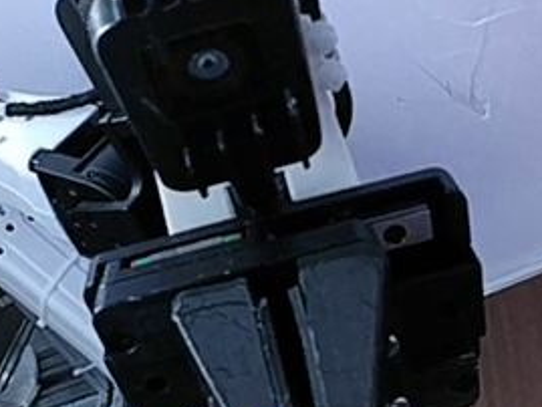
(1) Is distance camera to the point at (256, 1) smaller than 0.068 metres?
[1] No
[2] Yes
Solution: [1] No
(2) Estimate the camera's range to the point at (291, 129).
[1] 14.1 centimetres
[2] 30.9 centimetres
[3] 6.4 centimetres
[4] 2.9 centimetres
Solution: [1] 14.1 centimetres
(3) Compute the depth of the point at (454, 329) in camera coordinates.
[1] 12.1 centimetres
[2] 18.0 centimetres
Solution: [2] 18.0 centimetres
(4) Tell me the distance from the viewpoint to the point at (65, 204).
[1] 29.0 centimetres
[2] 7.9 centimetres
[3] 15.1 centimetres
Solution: [1] 29.0 centimetres
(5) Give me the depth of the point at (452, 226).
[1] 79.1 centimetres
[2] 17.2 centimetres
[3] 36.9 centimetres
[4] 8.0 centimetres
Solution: [2] 17.2 centimetres
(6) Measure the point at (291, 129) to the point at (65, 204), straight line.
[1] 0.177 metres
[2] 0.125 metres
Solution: [1] 0.177 metres
